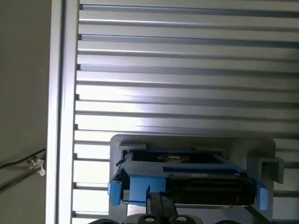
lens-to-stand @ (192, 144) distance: 34.1 cm.
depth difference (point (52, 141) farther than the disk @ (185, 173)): 13.4 cm.
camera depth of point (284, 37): 34.9 cm.
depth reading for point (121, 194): 18.4 cm.
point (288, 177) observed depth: 34.7 cm.
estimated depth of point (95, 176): 34.4 cm.
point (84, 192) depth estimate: 34.3 cm.
